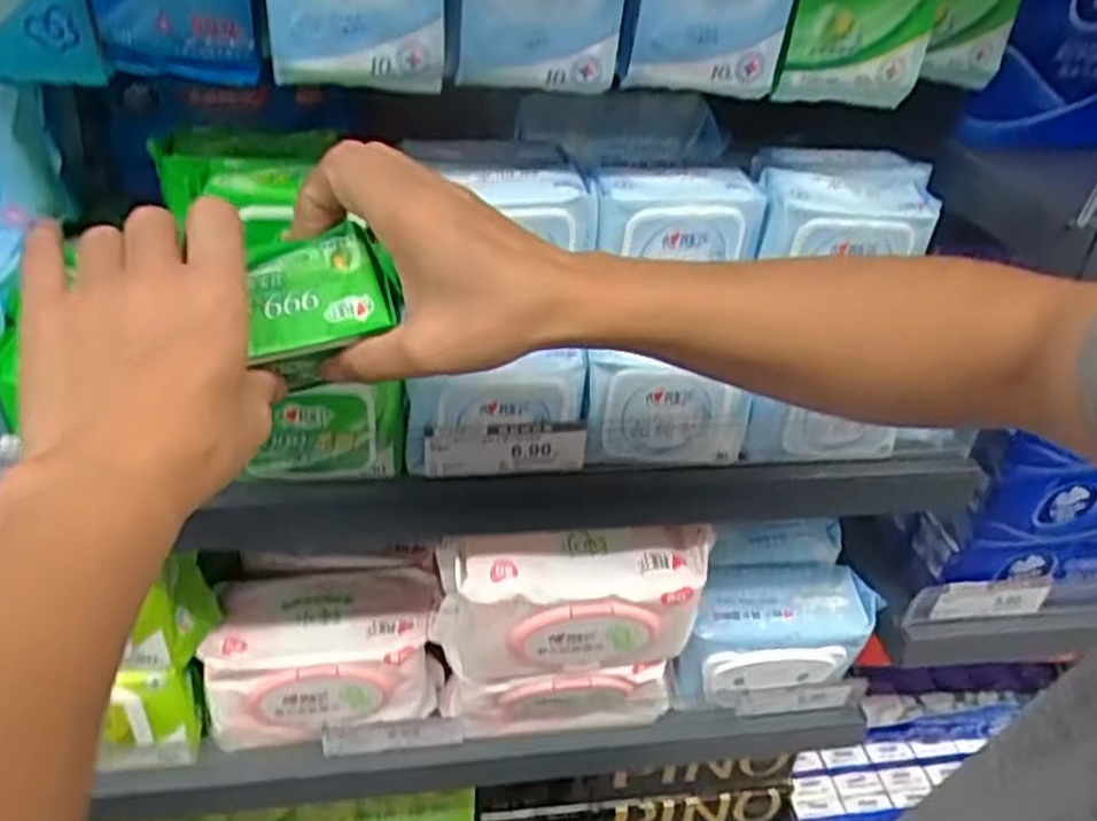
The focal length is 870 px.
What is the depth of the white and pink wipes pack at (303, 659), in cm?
69.8
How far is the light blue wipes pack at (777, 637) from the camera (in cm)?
74.6
